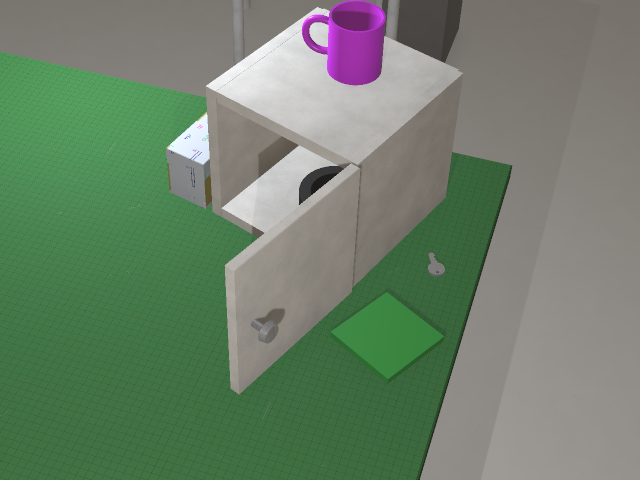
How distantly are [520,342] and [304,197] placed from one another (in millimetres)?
935

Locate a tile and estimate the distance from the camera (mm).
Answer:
[387, 337], 1438 mm

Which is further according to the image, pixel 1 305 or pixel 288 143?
pixel 288 143

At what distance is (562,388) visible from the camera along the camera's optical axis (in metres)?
2.270

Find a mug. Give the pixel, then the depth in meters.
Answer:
(349, 47), 1.420 meters

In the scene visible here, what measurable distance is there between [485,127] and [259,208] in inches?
54.20

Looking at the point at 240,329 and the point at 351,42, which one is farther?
the point at 351,42

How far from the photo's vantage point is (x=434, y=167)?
61.14 inches

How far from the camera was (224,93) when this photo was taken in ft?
4.728

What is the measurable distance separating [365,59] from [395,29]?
1.397 metres

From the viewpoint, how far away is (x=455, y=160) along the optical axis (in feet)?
5.578

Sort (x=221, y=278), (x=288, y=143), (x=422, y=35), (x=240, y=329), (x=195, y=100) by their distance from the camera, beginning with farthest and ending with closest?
(x=422, y=35), (x=195, y=100), (x=288, y=143), (x=221, y=278), (x=240, y=329)

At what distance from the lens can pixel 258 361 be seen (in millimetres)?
1376

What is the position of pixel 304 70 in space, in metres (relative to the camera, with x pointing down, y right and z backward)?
(-0.222, -0.020, -1.480)

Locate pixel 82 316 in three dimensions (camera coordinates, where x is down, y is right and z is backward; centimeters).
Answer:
(9.9, -30.7, -146.2)

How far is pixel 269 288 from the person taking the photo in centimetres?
130.8

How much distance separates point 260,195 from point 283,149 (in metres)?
0.089

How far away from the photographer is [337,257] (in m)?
1.414

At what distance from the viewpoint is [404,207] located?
153.1 centimetres
